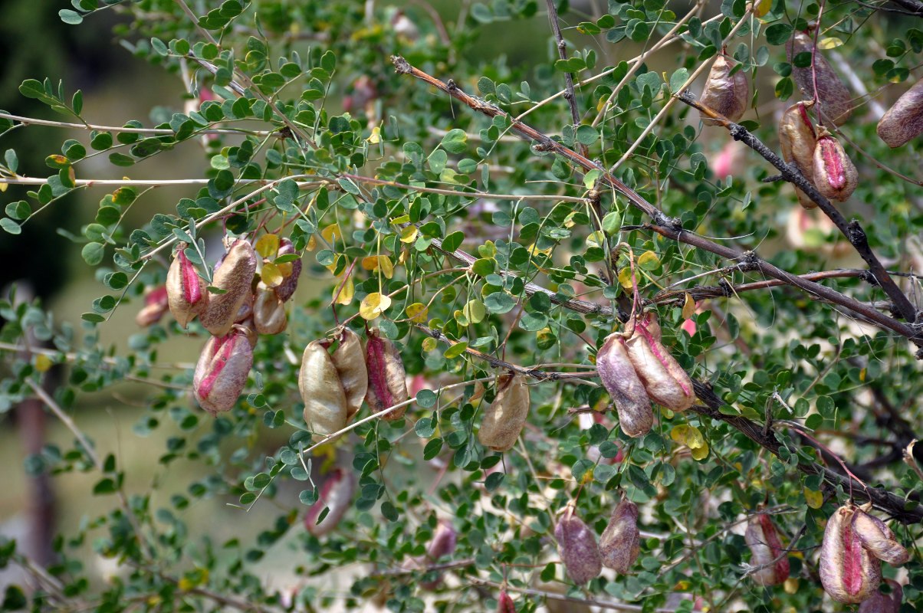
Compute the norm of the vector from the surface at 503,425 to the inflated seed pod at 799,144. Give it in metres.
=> About 0.207 m, straight-line.
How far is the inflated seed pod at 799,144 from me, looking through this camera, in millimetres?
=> Around 535 mm.
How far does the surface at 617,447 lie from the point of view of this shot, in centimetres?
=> About 56.3 cm from the camera.
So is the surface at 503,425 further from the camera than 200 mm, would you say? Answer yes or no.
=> Yes
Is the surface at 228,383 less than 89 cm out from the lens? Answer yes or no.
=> Yes
